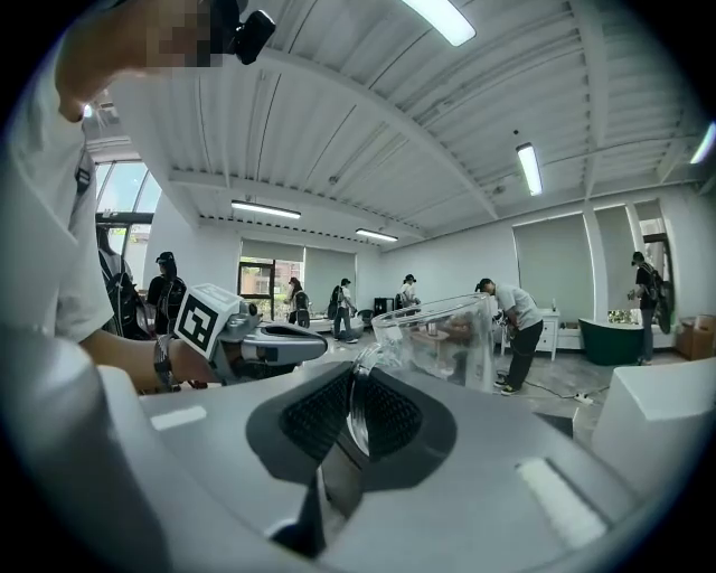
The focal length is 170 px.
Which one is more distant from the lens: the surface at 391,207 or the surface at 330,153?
the surface at 391,207
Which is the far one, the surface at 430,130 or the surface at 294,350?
the surface at 430,130
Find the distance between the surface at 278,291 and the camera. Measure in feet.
14.5 feet
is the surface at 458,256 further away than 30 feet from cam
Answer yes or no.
no
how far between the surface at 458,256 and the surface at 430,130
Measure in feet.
10.3 feet
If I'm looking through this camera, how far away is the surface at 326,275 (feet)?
16.7 feet
